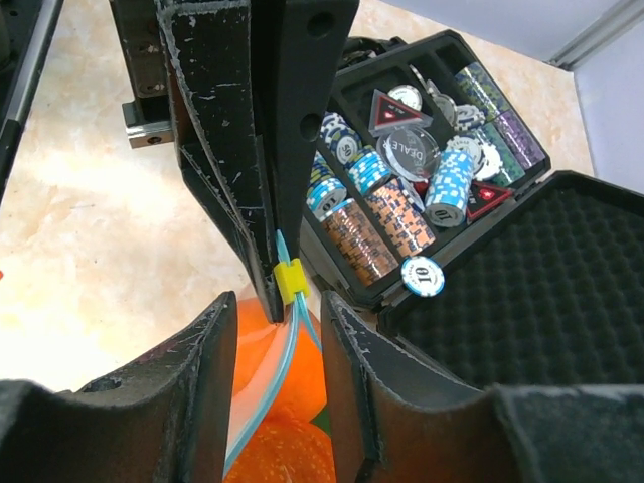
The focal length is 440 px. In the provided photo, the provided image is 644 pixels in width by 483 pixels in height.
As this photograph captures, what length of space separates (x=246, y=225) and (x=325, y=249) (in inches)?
8.98

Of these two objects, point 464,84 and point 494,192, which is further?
point 464,84

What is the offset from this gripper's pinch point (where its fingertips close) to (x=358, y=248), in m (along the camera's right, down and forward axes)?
(0.045, -0.016, 0.225)

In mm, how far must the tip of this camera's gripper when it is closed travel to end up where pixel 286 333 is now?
18

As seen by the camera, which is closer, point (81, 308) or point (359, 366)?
point (359, 366)

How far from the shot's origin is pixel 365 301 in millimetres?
374

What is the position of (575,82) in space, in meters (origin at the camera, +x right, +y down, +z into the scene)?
(0.408, -0.258, 0.730)

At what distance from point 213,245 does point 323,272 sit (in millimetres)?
102

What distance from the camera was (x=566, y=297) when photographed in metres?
0.408

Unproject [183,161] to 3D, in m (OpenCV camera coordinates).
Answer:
(-0.056, -0.032, 0.174)

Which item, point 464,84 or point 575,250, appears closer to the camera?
point 575,250

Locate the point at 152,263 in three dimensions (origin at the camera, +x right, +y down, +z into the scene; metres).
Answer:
(-0.145, 0.019, 0.362)

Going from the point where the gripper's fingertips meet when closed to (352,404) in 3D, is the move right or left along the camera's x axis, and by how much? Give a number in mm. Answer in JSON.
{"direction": "right", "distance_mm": 20}

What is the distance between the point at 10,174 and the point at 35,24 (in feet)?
0.496

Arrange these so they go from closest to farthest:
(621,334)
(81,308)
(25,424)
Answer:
(25,424)
(81,308)
(621,334)

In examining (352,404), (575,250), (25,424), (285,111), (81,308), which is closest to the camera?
(25,424)

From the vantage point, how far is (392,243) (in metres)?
0.402

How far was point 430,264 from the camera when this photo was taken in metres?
0.404

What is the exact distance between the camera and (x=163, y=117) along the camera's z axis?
176 millimetres

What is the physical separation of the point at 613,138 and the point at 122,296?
70.2 cm

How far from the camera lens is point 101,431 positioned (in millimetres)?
42

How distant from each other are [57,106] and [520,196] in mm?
474

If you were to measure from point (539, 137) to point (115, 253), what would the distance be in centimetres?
57.3

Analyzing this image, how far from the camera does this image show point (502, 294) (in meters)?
0.411

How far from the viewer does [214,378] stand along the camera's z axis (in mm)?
94

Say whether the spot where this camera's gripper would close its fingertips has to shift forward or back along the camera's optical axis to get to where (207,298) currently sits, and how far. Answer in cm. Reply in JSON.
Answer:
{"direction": "forward", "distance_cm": 22.4}

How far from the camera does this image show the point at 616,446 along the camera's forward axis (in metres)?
0.033
